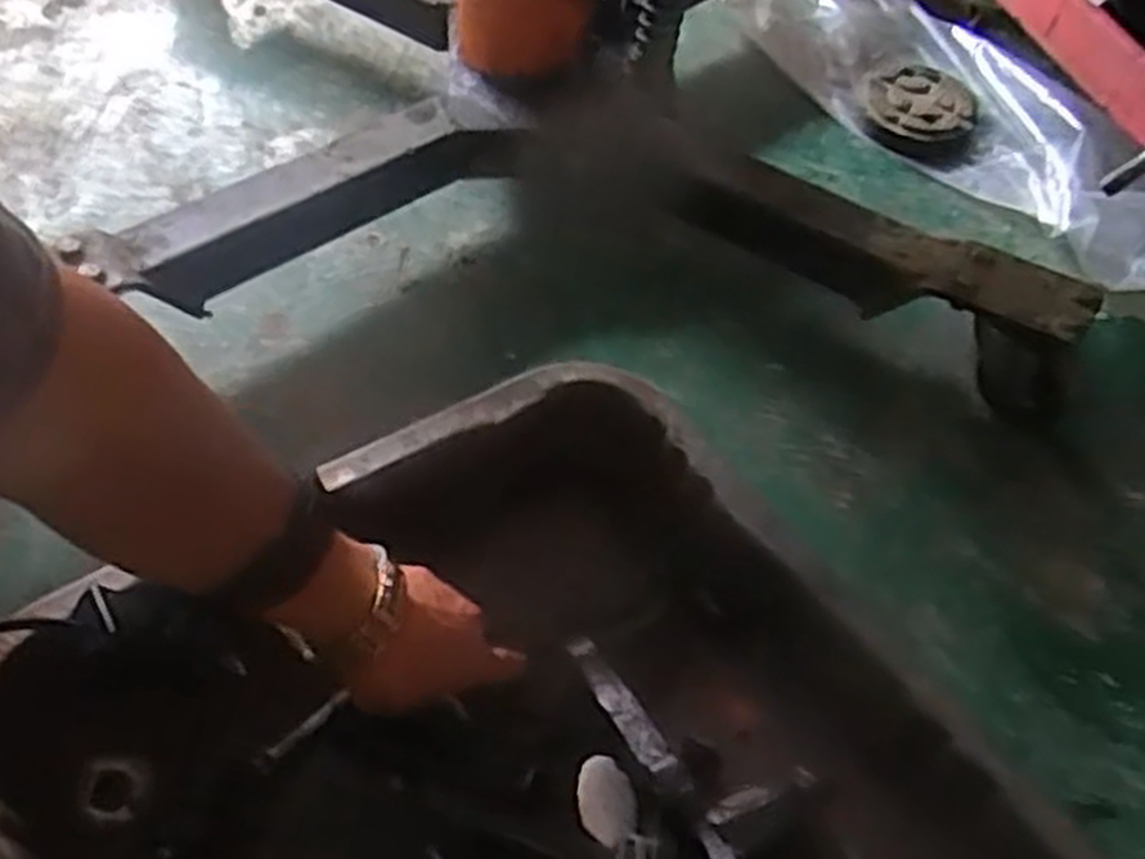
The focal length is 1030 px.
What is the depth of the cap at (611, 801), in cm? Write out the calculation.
Opposite edges: (599, 754), (615, 848)
Physical size ≈ 5.3 cm
Apparent size = √((615 − 599)² + (848 − 754)²) = 95 px
Distance = focal length × physical size ÷ apparent size = 1030 × 5.3 ÷ 95 = 57.5 cm
